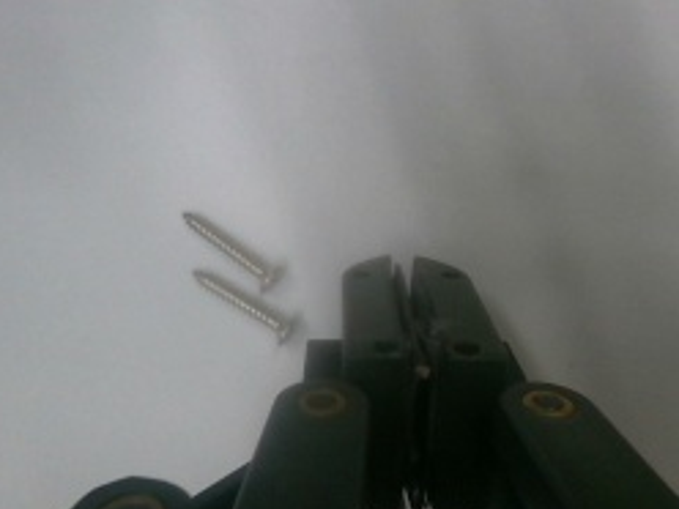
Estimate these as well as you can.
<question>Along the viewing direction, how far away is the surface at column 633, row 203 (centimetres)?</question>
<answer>Relative to the camera, the surface at column 633, row 203 sits at a depth of 12.6 cm.</answer>
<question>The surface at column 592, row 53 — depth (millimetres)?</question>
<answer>From the lens, the surface at column 592, row 53 is about 130 mm away.</answer>
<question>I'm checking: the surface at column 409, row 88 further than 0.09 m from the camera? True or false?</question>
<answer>true</answer>
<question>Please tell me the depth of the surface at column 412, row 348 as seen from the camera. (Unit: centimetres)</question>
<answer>The surface at column 412, row 348 lies at roughly 8.1 cm from the camera.</answer>
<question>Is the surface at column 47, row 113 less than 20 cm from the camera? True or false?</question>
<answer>true</answer>
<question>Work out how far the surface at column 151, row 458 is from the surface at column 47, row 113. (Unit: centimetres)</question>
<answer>Between the surface at column 151, row 458 and the surface at column 47, row 113, the distance is 7.7 cm.</answer>
